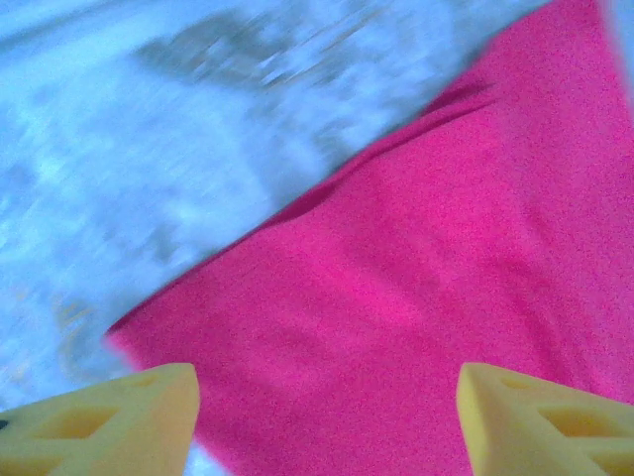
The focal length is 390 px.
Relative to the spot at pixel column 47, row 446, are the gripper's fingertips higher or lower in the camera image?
The gripper's fingertips are higher in the camera image.
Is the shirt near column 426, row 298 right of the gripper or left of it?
Right, judging by the image.
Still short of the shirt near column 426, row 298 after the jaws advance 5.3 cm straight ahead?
Yes
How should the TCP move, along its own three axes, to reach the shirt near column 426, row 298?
It's 5.8 cm right, 5.7 cm down and 12.1 cm forward.
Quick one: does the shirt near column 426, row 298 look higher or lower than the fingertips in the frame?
The shirt near column 426, row 298 is higher in the frame.
